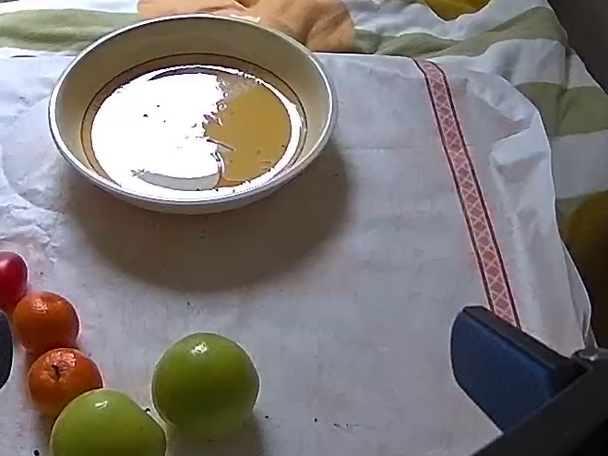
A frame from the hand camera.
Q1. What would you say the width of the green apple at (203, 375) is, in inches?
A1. 2.0 in.

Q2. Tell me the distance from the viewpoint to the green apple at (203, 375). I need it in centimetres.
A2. 31.8 cm.

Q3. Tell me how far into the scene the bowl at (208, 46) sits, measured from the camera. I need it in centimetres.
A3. 55.0 cm.

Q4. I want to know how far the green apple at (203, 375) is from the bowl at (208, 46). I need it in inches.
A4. 11.8 in.

